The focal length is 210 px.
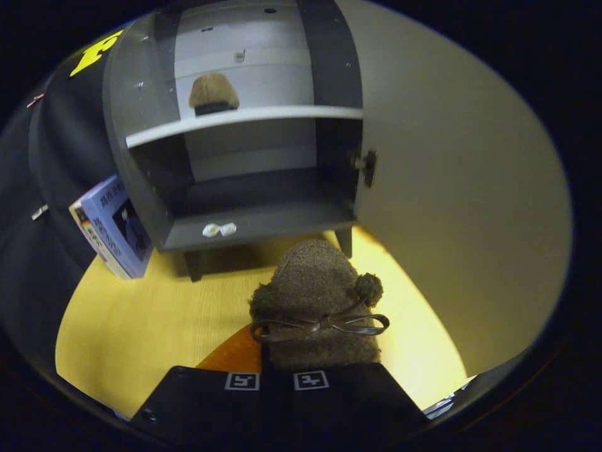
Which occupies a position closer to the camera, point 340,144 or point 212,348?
point 212,348

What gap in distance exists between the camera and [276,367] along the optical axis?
0.242 feet

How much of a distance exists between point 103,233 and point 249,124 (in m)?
0.44

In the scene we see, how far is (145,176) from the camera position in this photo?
237mm

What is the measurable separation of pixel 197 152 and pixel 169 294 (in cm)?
39.8

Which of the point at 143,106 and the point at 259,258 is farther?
the point at 259,258

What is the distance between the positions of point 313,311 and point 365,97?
0.990ft

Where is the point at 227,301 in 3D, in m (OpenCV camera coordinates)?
(-0.126, 0.150, 0.320)

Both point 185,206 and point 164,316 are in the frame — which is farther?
point 185,206

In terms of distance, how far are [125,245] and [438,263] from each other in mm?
519

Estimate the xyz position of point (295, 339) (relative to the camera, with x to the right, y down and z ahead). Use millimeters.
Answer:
(-1, 68, 93)

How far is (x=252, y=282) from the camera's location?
359mm

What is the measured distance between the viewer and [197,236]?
0.29 m

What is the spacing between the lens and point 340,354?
83mm

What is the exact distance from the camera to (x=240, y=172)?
0.53 m

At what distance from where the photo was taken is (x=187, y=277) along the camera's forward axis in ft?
1.17

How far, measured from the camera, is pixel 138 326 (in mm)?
239
